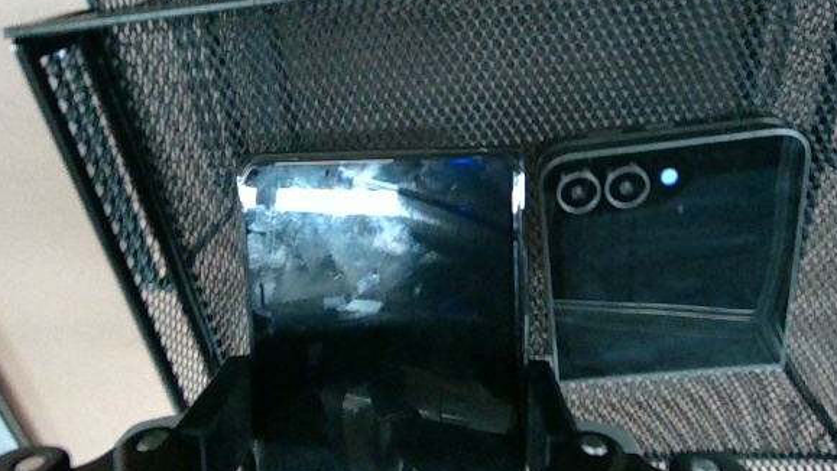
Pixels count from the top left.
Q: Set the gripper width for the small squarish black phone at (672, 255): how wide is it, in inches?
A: ~2.7in
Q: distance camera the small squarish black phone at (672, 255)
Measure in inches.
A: ~6.3in
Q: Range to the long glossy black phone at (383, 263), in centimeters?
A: ~14.1cm
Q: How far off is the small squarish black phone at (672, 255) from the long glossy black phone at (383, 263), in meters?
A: ~0.084m
